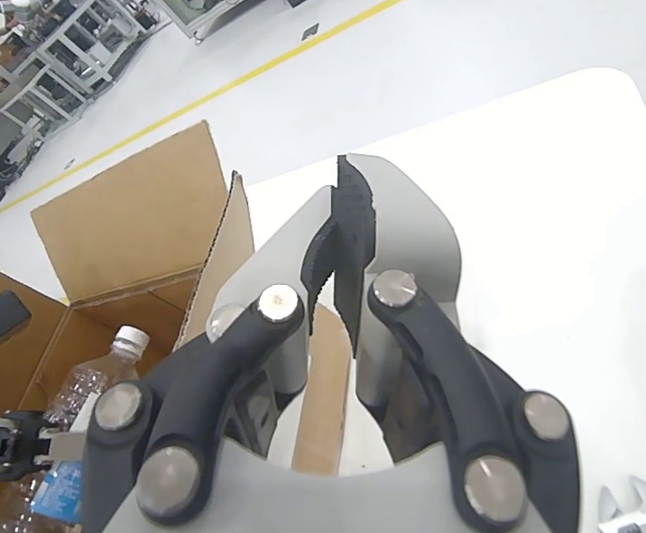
Is the distance from the camera to point (297, 20) greater than the distance to point (55, 52)?
(a) Yes (b) No
Answer:
b
What is the Euclidean distance between point (448, 157) and point (328, 377)?
(a) 317 millimetres (b) 539 millimetres
Answer:
a
Between point (157, 165) and point (251, 381), what's the distance?
(a) 112 millimetres (b) 197 millimetres (c) 346 millimetres
Answer:
c
How far off is point (217, 210) from whoever took this picture?
(a) 369 millimetres (b) 809 millimetres
Answer:
a
Let me know the depth of point (328, 377).
(a) 94 millimetres (b) 419 millimetres (c) 44 millimetres (d) 198 millimetres
Answer:
b
From where this photo was taken, how far away is point (251, 381)?
(a) 86 millimetres (b) 148 millimetres
Answer:
a
From this vantage point, how far off is point (448, 157)?
(a) 59 millimetres (b) 123 millimetres (c) 547 millimetres (d) 260 millimetres
Answer:
c
Taking depth into account, what's the distance between point (55, 52) and point (217, 210)?
(a) 10633 millimetres (b) 5731 millimetres
Answer:
b
